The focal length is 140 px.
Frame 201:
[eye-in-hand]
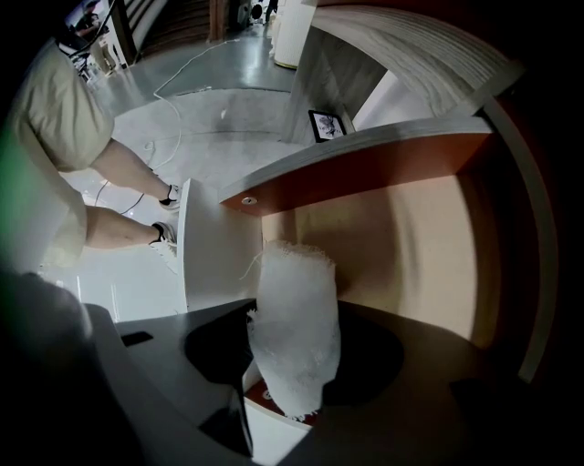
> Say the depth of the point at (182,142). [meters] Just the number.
0.64
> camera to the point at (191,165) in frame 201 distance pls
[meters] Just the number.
0.63
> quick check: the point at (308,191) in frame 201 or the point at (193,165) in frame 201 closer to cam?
point at (308,191) in frame 201
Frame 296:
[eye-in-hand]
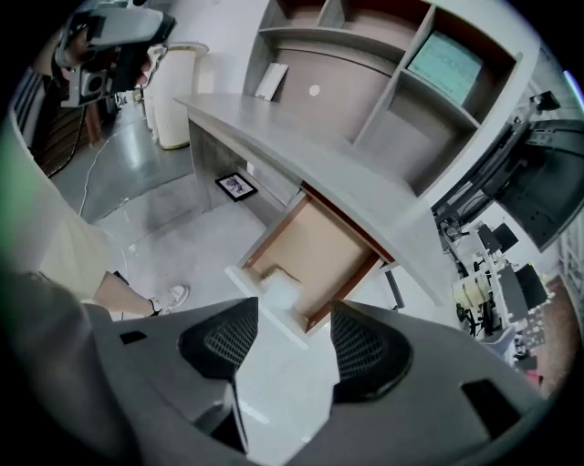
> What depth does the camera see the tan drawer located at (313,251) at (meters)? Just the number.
0.29
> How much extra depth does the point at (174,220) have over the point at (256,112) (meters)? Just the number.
0.46
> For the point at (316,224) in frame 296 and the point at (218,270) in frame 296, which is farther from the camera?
point at (218,270) in frame 296
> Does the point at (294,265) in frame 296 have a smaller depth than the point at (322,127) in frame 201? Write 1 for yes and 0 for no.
1
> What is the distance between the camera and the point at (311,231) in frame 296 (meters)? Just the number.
0.29
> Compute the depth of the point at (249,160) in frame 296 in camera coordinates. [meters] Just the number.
0.29
